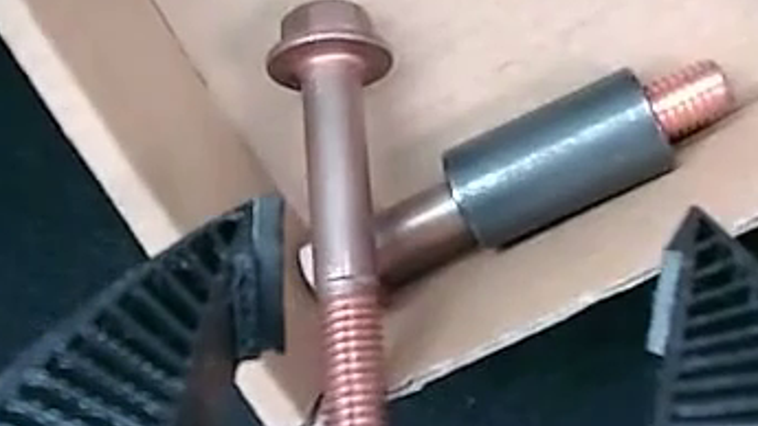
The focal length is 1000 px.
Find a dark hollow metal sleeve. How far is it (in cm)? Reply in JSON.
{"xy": [592, 143], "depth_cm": 17.2}
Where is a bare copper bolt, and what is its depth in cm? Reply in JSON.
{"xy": [328, 53], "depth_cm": 16.6}
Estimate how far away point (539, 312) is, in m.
0.159
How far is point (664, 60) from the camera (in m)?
0.182
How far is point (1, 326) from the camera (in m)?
0.202
